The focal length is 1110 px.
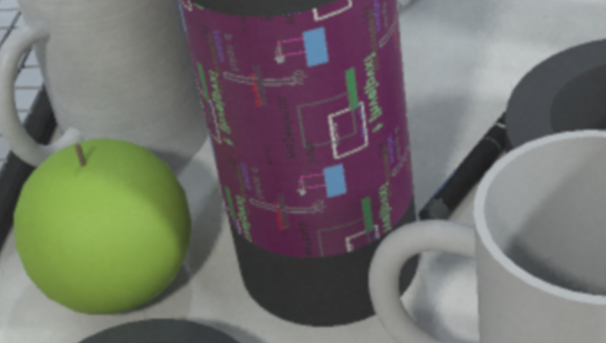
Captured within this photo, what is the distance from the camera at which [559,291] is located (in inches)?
12.58

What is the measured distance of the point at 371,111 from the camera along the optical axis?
0.390m

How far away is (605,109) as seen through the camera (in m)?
0.494

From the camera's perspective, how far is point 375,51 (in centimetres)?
37.7

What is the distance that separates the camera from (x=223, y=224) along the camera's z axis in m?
0.502

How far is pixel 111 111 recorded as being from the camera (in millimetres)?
501

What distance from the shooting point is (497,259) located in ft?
1.085

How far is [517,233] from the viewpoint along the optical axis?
1.262ft
